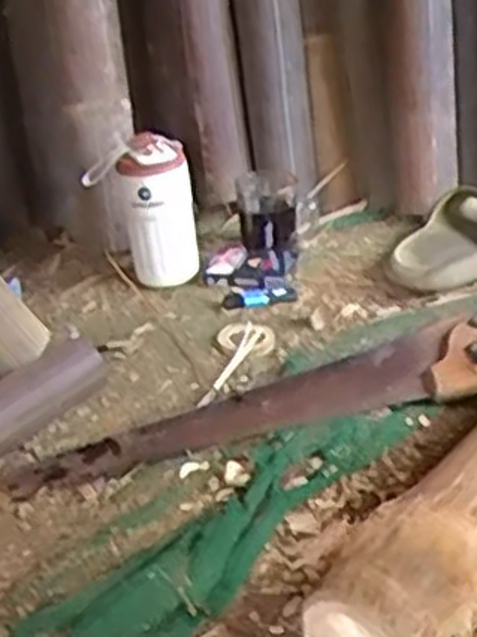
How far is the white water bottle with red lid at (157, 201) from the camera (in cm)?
107.0
